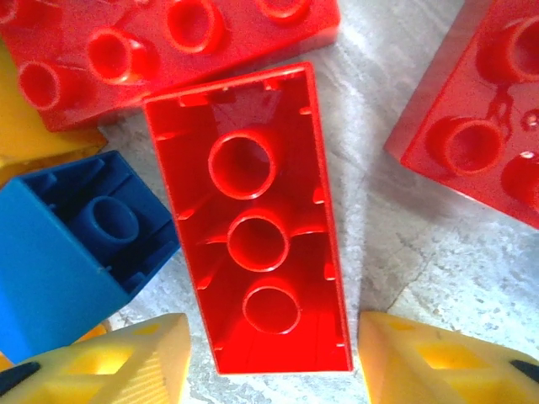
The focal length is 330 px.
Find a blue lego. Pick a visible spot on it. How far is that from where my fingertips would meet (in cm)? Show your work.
Where the fingertips would meet: at (274, 326), depth ≈ 9.3 cm
Blue lego: at (87, 233), depth ≈ 6.8 cm
Forward = object depth - fingertip depth = 6.8 - 9.3 = -2.5 cm
Right of the fingertips ≈ -3.9 cm
Down from the fingertips ≈ -2.9 cm
Distance = √(forward² + right² + down²) = √((-2.5)² + (-3.9)² + (-2.9)²) = 5.5 cm
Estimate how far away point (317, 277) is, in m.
0.09
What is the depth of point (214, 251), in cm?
8.1
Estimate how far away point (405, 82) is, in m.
0.07
